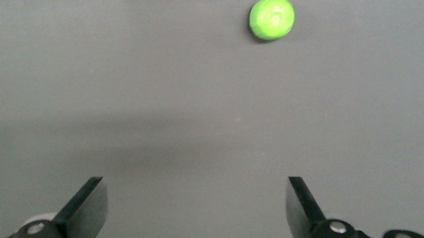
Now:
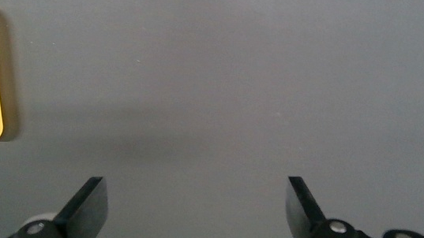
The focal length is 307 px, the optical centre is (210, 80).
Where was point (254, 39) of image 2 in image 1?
[207, 43]
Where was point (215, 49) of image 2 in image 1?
[168, 55]
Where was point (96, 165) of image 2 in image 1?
[56, 178]
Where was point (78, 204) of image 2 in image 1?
on the gripper
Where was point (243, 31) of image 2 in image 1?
[196, 37]
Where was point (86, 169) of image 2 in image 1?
[46, 184]
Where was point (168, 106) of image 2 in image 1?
[125, 116]
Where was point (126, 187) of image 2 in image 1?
hidden
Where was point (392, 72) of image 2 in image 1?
[352, 71]
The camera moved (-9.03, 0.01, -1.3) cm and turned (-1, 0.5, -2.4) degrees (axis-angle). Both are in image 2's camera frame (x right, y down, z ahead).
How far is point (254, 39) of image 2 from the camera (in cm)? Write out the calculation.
In image 1: (207, 43)
Lens distortion: small
Corrected for the turn = (207, 43) rotated by (1, -0.5, 2.4) degrees = (206, 37)
Disparity in x = 206 - 254 = -48 px
Pixels from centre = 206 - 210 = -4 px
Depth = (focal length · move right - pixels from centre · move ahead) / disparity = (307 · (-9.03) - (-4) · (-1.3)) / (-48) = (-2772.21 - 5.2) / (-48) = -2777.41 / (-48) = 57.9 cm
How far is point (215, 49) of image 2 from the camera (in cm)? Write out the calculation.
In image 1: (168, 55)
Lens distortion: small
Corrected for the turn = (168, 55) rotated by (1, -0.5, 2.4) degrees = (166, 48)
Disparity in x = 166 - 215 = -49 px
Pixels from centre = 166 - 210 = -44 px
Depth = (focal length · move right - pixels from centre · move ahead) / disparity = (307 · (-9.03) - (-44) · (-1.3)) / (-49) = (-2772.21 - 57.2) / (-49) = -2829.41 / (-49) = 57.7 cm
